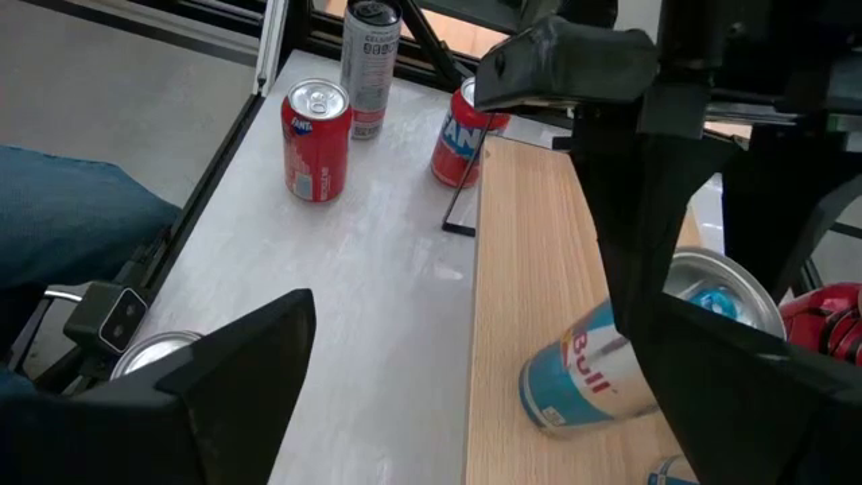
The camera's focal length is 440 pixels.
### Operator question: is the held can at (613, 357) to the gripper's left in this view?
No

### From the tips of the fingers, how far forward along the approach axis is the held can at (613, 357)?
0.06 m

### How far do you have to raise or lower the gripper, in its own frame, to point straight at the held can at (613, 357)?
Down 0.06 m

